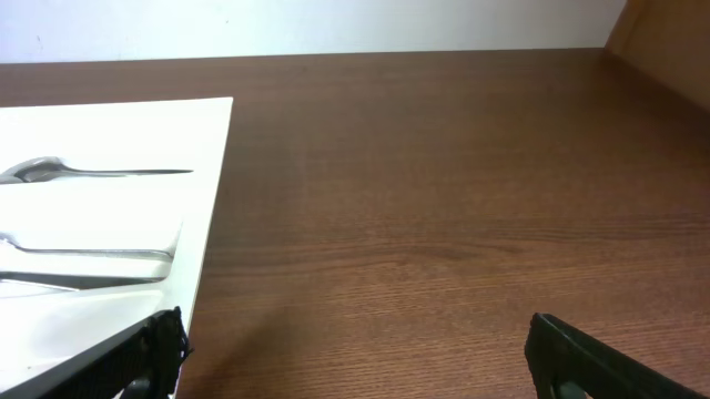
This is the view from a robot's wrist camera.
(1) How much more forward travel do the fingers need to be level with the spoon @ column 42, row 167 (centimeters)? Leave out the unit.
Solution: 25.3
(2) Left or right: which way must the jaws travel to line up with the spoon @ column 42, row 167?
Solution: left
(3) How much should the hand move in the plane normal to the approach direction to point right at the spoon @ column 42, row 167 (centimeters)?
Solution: left 30.2; down 4.6
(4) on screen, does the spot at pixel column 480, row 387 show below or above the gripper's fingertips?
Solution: below
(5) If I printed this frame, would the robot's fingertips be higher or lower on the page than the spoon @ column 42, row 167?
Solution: lower
